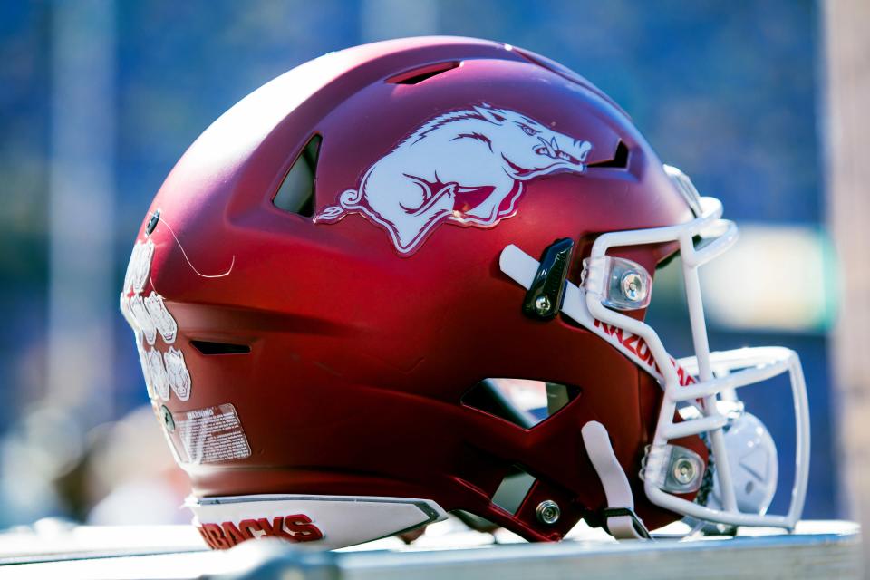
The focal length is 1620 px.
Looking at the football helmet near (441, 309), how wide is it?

~0.248 m.

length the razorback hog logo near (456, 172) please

~0.138 m.

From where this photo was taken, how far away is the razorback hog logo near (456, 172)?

~0.788 m.

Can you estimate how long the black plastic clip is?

~0.041 m.

